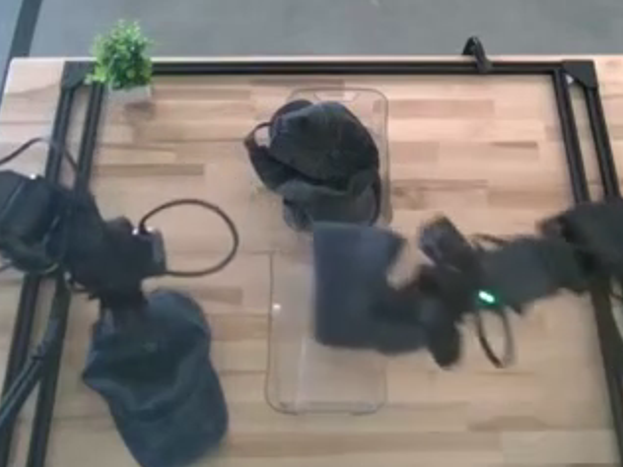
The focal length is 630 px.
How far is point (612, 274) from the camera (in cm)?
62.0
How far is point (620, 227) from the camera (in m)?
0.629
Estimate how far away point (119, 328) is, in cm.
73.0
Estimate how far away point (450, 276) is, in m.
0.662
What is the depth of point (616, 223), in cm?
63.0
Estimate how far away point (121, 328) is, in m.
0.729
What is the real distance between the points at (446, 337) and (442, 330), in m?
0.009
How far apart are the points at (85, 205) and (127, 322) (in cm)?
15.0
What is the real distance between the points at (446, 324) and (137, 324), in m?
0.368
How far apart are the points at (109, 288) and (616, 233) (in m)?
0.575
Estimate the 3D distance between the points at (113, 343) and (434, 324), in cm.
37.6
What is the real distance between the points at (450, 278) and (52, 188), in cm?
43.7
